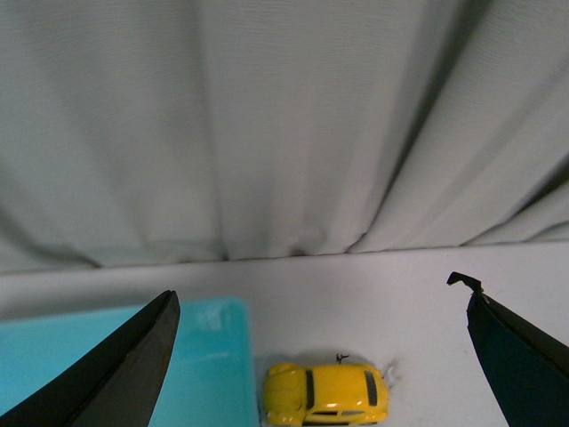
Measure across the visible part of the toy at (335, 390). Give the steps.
True size ≈ 10.2 cm
Endpoints: (263, 390), (388, 390)
Size in pixels = 388 − 263 = 125 px
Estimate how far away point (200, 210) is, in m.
0.28
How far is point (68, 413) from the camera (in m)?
0.06
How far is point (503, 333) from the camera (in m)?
0.08
